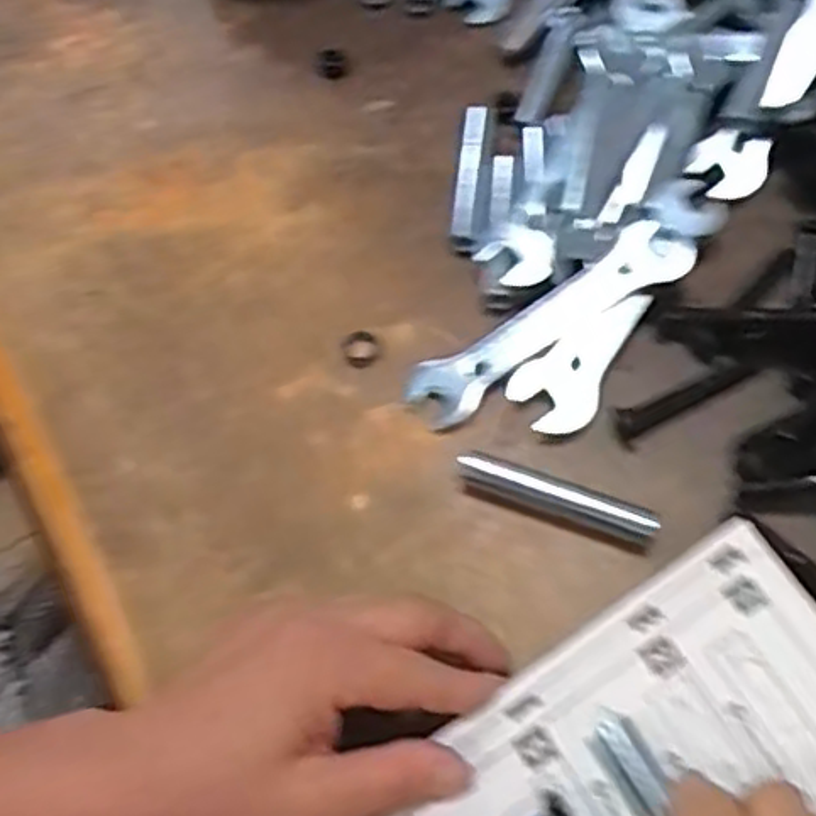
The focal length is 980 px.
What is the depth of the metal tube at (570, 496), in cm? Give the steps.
Edges: (455, 467), (657, 534)
Physical size ≈ 9.2 cm
Size in pixels = √((657 − 455)² + (534 − 467)²) = 213 px
Distance from the camera = focal length × physical size / size in pixels = 980 × 9.2 / 213 = 42.3 cm
